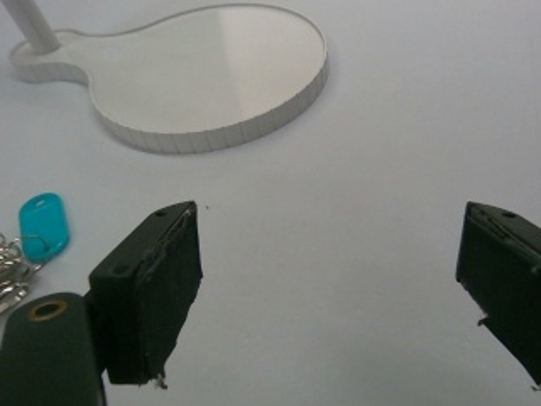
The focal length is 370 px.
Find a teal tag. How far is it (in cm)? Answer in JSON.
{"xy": [44, 225], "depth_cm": 19.1}
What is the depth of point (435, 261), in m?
0.166
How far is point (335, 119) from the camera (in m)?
0.230
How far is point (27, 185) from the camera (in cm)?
21.7
